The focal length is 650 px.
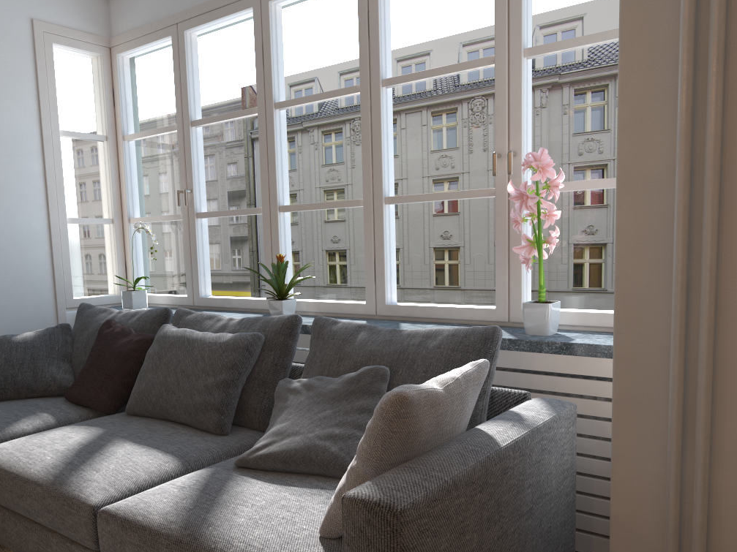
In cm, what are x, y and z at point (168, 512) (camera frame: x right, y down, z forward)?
(-57, 67, 180)

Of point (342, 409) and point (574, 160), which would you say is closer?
point (342, 409)

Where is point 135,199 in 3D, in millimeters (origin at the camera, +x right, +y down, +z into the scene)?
(-13611, -4450, 38151)

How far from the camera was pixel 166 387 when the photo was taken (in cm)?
272

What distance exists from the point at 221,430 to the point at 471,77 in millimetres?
60197

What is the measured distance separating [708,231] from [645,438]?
491 mm

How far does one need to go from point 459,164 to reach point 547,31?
1298 centimetres

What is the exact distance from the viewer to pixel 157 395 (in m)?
2.73

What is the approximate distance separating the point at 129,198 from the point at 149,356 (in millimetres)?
20239

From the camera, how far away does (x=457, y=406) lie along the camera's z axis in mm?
1643

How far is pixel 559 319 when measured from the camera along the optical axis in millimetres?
2467

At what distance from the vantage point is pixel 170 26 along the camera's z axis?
3905mm

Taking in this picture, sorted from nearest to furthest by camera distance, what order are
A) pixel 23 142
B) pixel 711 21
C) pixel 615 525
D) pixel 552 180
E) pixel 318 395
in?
pixel 711 21 → pixel 615 525 → pixel 318 395 → pixel 552 180 → pixel 23 142

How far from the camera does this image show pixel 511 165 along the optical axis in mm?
2616

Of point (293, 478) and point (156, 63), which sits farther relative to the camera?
point (156, 63)

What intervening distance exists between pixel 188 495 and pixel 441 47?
62121 mm

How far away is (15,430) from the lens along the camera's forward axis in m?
2.70

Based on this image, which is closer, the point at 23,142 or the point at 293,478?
the point at 293,478

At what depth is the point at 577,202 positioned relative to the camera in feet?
181

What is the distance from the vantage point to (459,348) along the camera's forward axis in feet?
7.06

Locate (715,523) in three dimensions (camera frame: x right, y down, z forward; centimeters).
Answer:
(77, 55, 140)

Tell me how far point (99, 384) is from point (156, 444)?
30.2 inches

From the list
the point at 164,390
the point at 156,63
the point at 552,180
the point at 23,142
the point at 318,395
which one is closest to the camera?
the point at 318,395
